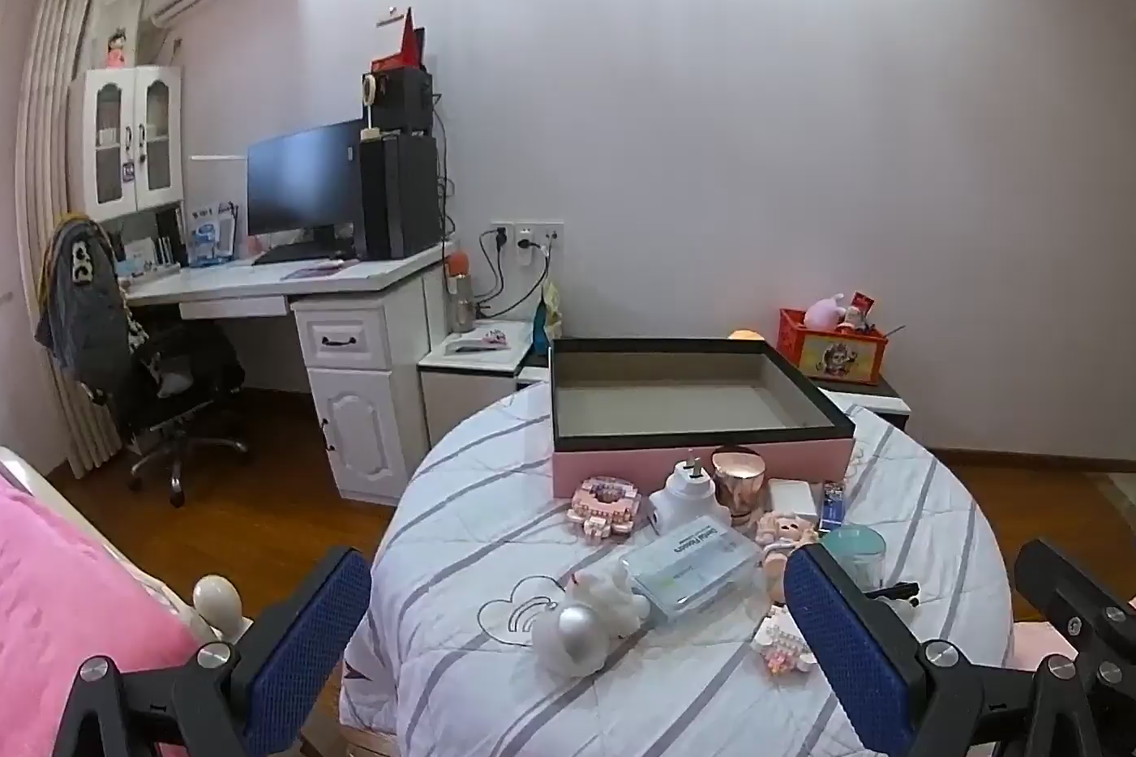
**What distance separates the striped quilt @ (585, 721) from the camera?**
23.4 centimeters or so.

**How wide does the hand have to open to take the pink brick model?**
5.3 centimeters

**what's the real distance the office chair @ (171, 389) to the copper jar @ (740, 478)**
Straight line: 180.9 centimeters.

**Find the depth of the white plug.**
The depth is 36.5 centimeters.

